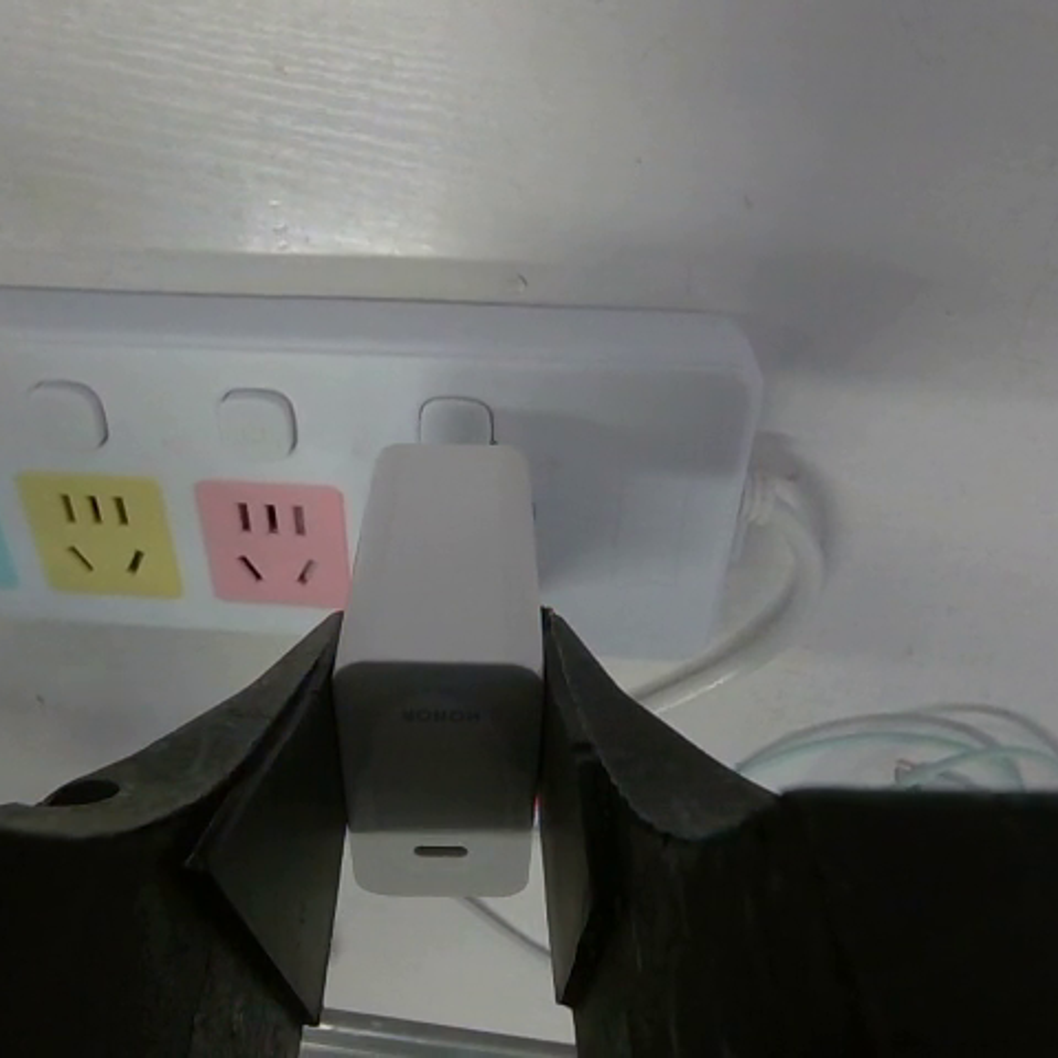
Question: Cropping away the lower part of the picture bit by bit, which of the strip or the plug is the last to remain?
a. the plug
b. the strip
Answer: b. the strip

Question: Scanning upward from the bottom edge of the image, which of the strip or the plug do you hit last?
a. the plug
b. the strip
Answer: b. the strip

Question: Considering only the plug and the strip, is the plug in the background or the foreground?
a. the background
b. the foreground
Answer: b. the foreground

Question: Does moving the plug a short way to the left in the image take it farther from the strip?
a. no
b. yes
Answer: b. yes

